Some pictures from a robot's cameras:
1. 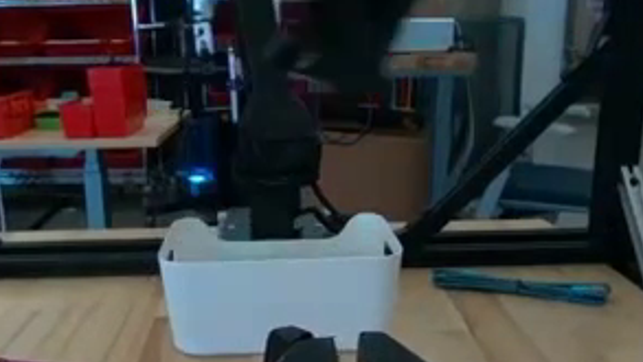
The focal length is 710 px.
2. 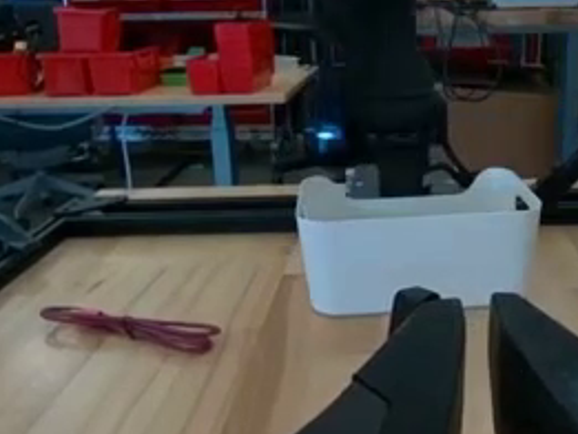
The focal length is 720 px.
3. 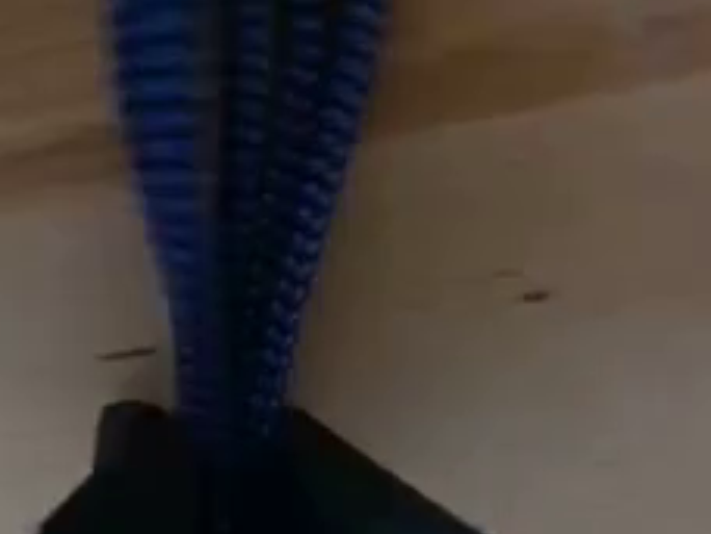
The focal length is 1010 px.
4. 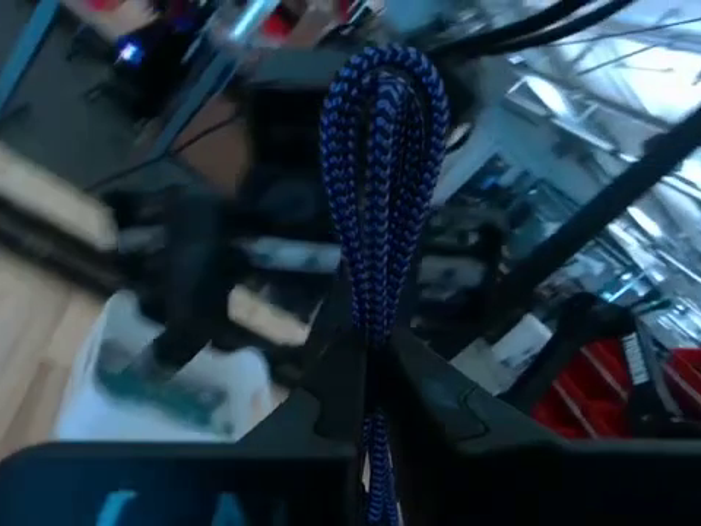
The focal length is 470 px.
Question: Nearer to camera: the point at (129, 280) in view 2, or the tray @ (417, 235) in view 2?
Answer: Between the point at (129, 280) in view 2 and the tray @ (417, 235) in view 2, the one closer to the camera is the tray @ (417, 235) in view 2.

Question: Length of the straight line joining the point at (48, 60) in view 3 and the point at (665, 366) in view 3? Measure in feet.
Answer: Measured point to point, the point at (48, 60) in view 3 and the point at (665, 366) in view 3 are 0.2 feet apart.

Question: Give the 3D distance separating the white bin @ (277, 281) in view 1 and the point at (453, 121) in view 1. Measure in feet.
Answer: The 3D distance between the white bin @ (277, 281) in view 1 and the point at (453, 121) in view 1 comes to 7.3 feet.

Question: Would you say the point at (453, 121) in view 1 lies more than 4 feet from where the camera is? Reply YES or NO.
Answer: YES

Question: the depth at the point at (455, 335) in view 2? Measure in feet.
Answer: Along the camera's viewing axis, the point at (455, 335) in view 2 is 0.3 feet out.

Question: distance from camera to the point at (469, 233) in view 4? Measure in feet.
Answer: The estimated depth of the point at (469, 233) in view 4 from the camera is 0.7 feet.

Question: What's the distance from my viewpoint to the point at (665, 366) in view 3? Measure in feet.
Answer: Relative to the camera, the point at (665, 366) in view 3 sits at a depth of 0.3 feet.

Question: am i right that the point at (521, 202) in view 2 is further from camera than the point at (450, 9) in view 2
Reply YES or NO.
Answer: NO

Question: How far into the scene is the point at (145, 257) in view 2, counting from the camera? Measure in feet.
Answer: Relative to the camera, the point at (145, 257) in view 2 sits at a depth of 2.4 feet.

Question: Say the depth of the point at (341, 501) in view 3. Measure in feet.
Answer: In camera coordinates, the point at (341, 501) in view 3 has a depth of 0.3 feet.

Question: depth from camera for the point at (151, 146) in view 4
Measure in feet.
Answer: Looking through the camera, the point at (151, 146) in view 4 is about 7.5 feet away.

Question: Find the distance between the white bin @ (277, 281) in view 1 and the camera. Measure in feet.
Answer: The z-distance from the camera to the white bin @ (277, 281) in view 1 is 1.8 feet.

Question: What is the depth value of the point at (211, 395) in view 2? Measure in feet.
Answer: Looking through the camera, the point at (211, 395) in view 2 is about 1.6 feet away.

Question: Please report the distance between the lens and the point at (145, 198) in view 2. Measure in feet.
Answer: From where the picture was taken, the point at (145, 198) in view 2 is about 2.9 feet away.

